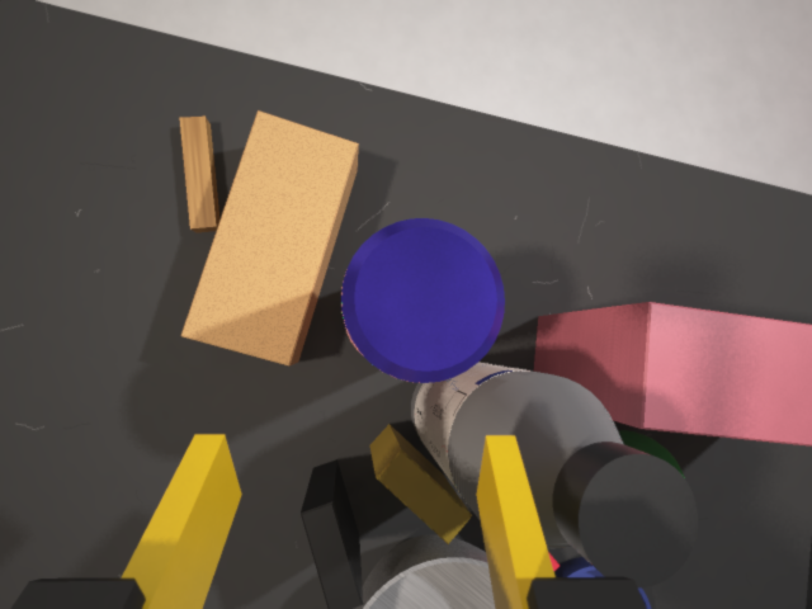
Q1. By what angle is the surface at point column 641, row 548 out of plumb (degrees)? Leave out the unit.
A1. 90

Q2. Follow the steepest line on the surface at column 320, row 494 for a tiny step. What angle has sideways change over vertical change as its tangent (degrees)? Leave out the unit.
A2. 0

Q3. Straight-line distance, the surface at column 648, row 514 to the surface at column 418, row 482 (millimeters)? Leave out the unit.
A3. 115

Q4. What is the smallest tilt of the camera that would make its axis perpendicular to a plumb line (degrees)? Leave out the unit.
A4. 81

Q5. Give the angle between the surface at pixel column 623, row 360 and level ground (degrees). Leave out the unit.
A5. 90

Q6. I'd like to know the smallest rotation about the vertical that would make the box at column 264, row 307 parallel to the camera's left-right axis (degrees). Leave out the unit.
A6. 74

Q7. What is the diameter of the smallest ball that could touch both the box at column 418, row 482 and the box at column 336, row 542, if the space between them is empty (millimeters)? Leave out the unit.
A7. 20

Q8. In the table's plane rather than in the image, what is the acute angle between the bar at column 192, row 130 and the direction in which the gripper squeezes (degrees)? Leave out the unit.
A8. 82

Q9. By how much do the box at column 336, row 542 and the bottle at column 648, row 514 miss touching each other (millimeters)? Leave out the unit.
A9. 49

